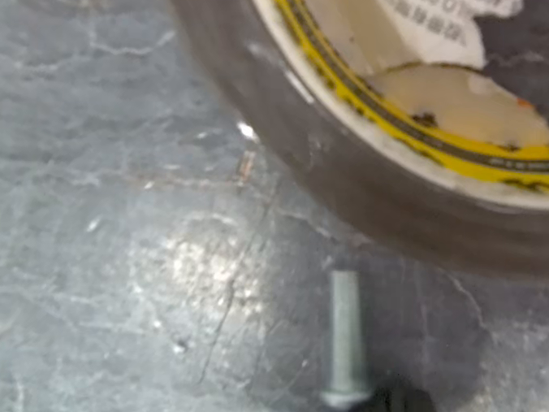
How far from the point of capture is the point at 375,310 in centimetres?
9.5

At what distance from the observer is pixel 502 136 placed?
7.4 centimetres

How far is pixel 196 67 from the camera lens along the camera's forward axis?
88mm

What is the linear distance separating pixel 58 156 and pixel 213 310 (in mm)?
35

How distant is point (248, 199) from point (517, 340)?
51 millimetres

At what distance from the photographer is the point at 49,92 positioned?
0.310ft

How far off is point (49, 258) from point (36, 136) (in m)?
0.020

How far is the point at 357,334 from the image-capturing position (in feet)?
0.319

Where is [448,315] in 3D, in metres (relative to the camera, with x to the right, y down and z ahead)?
(0.030, 0.017, 0.092)

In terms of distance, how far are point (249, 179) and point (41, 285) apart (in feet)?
0.137

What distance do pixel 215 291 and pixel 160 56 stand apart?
0.038 metres

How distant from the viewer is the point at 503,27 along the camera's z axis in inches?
2.88

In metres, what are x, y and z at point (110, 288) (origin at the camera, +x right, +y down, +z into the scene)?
(-0.027, 0.012, 0.105)

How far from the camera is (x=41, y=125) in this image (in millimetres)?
97

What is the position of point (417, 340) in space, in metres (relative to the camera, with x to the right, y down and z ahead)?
(0.025, 0.021, 0.095)

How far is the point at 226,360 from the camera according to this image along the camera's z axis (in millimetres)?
105

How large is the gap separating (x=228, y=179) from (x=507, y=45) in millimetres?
49

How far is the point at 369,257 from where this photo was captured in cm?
9.2
